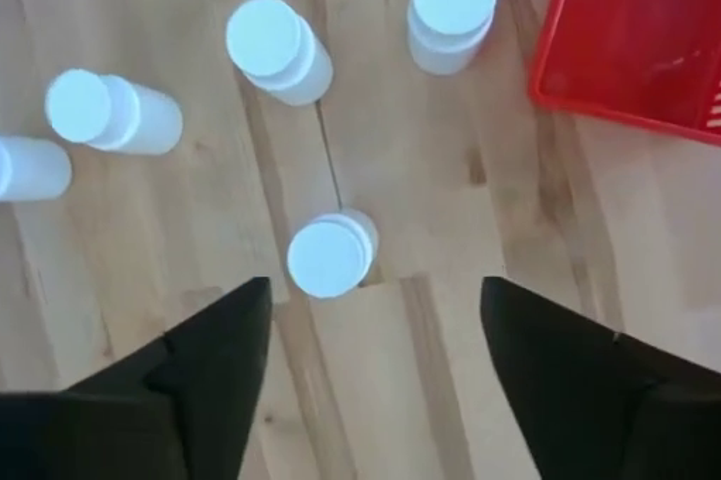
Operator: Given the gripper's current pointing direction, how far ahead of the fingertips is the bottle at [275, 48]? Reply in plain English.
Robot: Close to 12.6 cm.
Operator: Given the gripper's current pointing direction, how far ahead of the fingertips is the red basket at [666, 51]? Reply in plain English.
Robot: Close to 16.7 cm.
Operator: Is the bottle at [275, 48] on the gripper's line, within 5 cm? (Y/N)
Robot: N
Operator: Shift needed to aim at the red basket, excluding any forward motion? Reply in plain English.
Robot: It needs 16.4 cm right and 5.6 cm up.
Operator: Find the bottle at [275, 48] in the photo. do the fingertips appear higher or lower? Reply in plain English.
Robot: The fingertips are lower in the photo.
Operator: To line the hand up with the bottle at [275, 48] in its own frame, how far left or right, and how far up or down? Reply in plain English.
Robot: Go 4.1 cm left and 5.6 cm up.
